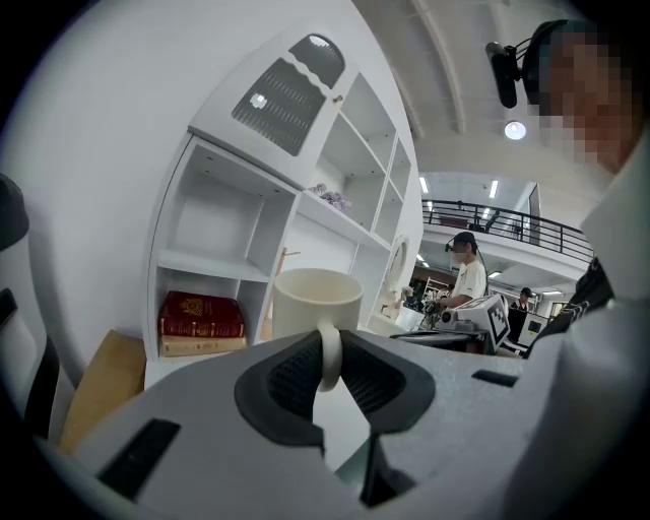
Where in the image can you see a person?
[466, 273]

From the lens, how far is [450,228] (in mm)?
3495

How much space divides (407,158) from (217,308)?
4.097 ft

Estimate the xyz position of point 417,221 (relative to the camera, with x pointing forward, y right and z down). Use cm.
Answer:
(200.2, 131.4, -53.9)

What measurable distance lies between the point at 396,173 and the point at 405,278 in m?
1.611

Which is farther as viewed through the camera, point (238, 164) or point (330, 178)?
point (330, 178)

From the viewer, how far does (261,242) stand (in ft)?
1.505

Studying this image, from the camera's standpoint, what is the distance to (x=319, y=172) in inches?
26.96

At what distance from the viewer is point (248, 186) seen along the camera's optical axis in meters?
0.413

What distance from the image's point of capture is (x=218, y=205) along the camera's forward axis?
443mm

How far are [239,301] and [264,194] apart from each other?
0.381 meters

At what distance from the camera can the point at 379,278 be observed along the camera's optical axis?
912 millimetres

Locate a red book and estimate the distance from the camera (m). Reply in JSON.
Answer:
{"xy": [202, 315], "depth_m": 0.328}

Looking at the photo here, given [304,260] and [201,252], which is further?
[304,260]

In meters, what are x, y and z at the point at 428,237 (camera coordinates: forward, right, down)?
(3.826, 2.825, -0.615)

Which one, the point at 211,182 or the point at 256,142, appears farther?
the point at 211,182

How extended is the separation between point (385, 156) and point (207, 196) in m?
0.814

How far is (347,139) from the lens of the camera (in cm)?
51.2

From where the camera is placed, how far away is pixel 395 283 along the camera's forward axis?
5.702ft
